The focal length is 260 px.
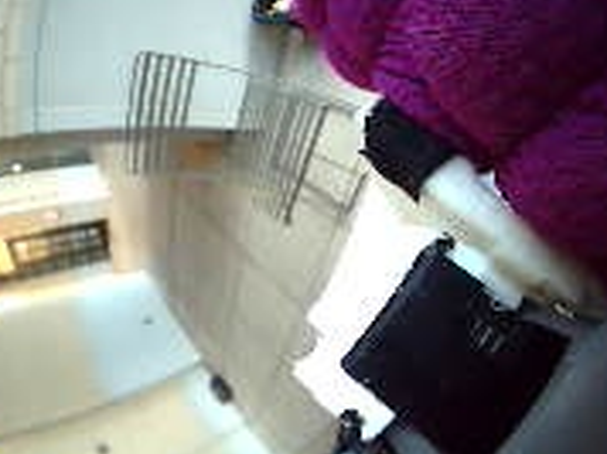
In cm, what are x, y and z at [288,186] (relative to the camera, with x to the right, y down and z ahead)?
(-6.9, -19.0, 119.3)

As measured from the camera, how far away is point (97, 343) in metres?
2.525

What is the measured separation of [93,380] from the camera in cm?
210.9

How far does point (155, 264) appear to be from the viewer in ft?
11.302

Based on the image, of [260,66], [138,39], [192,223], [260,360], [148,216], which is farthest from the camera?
[148,216]

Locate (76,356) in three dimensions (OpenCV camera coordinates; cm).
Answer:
(-266.7, 164.7, 222.1)

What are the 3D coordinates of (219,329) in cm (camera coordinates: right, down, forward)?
(-81.5, 104.0, 243.2)

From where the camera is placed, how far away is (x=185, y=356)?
2.914 meters

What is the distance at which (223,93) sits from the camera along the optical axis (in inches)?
44.40

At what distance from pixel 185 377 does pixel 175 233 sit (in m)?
1.790

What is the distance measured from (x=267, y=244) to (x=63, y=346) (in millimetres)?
3111

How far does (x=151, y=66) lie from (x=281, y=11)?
23.69 inches

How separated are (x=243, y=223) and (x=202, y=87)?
0.993 metres

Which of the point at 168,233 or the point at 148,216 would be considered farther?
the point at 148,216

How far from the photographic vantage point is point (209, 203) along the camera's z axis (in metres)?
2.072

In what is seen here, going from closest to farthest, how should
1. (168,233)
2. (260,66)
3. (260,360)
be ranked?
(260,66) → (260,360) → (168,233)

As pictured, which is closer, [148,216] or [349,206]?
[349,206]

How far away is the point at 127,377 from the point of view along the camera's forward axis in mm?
2361

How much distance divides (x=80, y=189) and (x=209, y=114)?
5908 millimetres

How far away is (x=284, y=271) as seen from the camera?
1.629 metres

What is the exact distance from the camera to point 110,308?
3079 millimetres

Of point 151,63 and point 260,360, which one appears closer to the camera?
point 151,63

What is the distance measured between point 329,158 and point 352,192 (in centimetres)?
20.5
